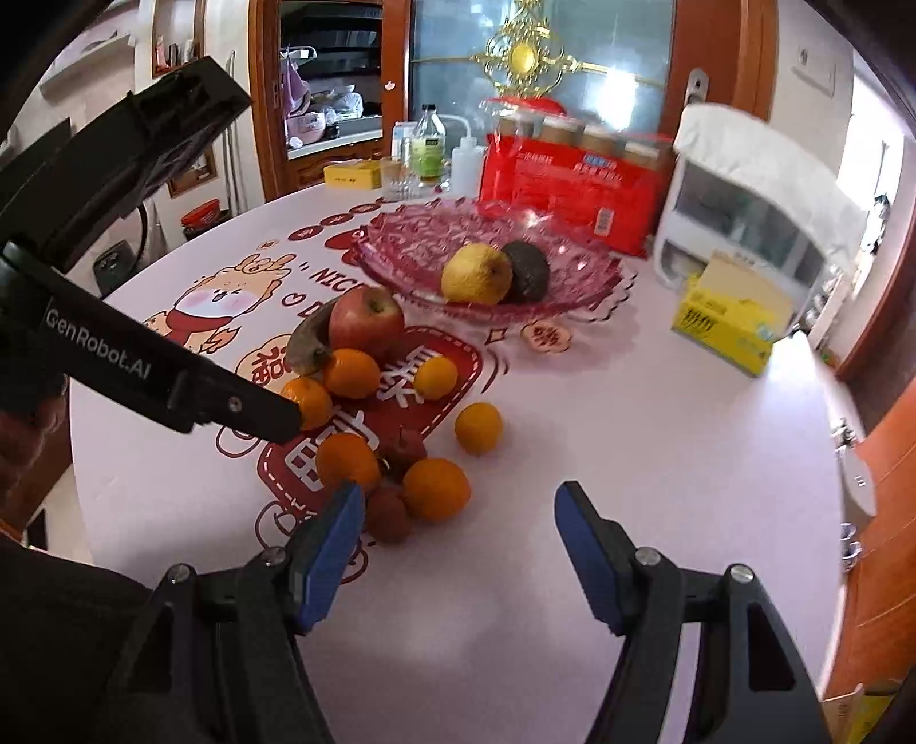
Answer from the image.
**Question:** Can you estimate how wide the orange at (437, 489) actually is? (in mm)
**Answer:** About 39 millimetres

